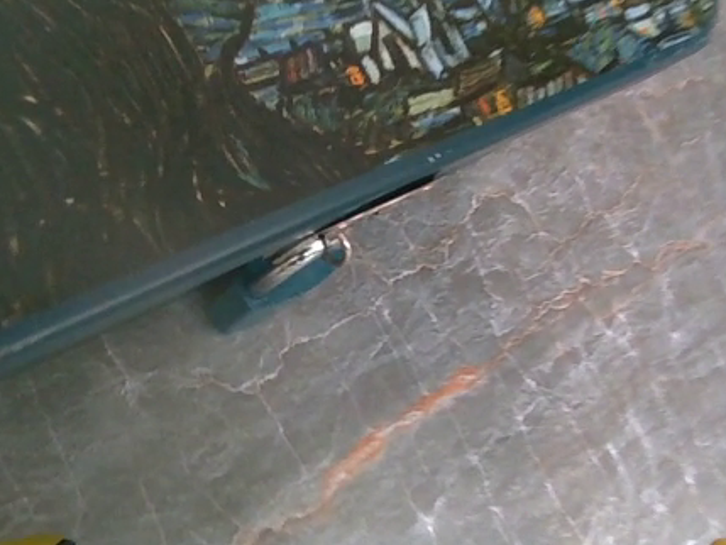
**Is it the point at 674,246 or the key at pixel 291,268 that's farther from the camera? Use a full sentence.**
Out of the point at 674,246 and the key at pixel 291,268, the one further from the camera is the point at 674,246.

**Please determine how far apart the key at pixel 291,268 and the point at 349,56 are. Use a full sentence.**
The straight-line distance between the key at pixel 291,268 and the point at 349,56 is 0.041 m.

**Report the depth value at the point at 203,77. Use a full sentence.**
Along the camera's viewing axis, the point at 203,77 is 0.078 m out.

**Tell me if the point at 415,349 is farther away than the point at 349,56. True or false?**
true

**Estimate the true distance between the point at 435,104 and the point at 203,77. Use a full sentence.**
The point at 203,77 lies at a distance from the point at 435,104 of about 0.031 m.

